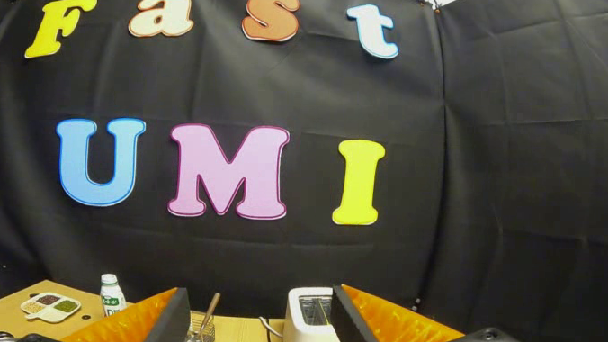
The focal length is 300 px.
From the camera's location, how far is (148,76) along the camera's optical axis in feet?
2.685

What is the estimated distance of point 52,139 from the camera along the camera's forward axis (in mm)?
677

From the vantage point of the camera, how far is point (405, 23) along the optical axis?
1045mm

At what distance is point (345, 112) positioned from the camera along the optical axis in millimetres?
960

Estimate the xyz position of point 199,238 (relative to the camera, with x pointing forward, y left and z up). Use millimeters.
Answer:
(852, 326, -248)

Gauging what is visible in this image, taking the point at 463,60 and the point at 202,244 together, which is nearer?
the point at 202,244

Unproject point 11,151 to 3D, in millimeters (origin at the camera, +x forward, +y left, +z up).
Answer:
(596, 979, 67)

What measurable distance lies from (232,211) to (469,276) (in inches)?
34.16

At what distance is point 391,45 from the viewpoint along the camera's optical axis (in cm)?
101.8

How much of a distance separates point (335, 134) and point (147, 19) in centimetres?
83.4

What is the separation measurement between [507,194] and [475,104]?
0.396 m

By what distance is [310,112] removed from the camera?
93.5 centimetres

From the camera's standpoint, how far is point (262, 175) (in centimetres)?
89.6

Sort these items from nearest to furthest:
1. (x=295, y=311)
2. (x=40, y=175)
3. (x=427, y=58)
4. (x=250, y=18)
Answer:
(x=295, y=311)
(x=40, y=175)
(x=250, y=18)
(x=427, y=58)

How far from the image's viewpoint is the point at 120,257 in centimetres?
78.4

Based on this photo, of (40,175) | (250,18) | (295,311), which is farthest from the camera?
(250,18)

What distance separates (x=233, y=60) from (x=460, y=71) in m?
0.891

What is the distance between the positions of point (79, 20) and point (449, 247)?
1.698 m

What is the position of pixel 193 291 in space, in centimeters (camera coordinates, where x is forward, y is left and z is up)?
(84.0, 35.2, -46.2)

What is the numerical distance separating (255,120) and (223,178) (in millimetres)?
235

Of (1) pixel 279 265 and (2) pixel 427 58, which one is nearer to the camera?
(1) pixel 279 265

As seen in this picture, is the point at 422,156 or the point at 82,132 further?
the point at 422,156

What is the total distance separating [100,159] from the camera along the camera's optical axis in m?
0.754
